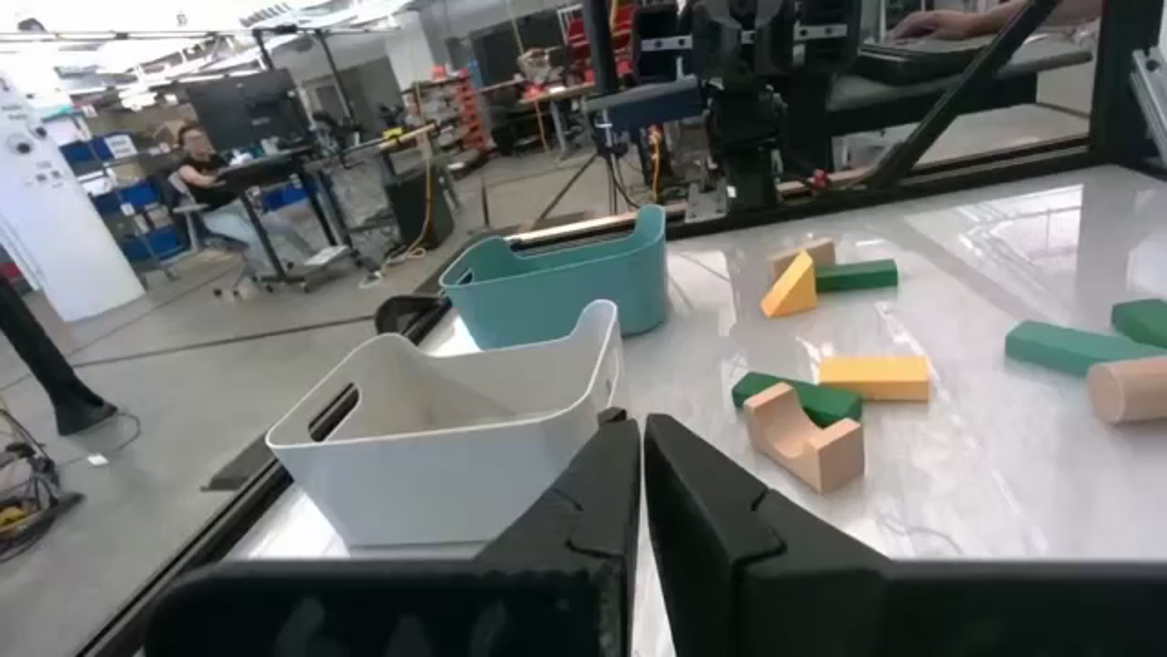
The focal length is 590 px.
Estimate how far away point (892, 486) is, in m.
0.292
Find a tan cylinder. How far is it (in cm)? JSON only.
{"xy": [1127, 382], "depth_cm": 28.6}
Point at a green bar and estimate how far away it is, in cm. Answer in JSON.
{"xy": [865, 274], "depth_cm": 45.8}
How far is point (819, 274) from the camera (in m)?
0.477
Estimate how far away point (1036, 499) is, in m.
0.265
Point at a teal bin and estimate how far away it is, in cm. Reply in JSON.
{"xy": [520, 294], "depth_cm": 53.9}
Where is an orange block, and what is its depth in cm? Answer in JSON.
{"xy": [792, 298], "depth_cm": 46.0}
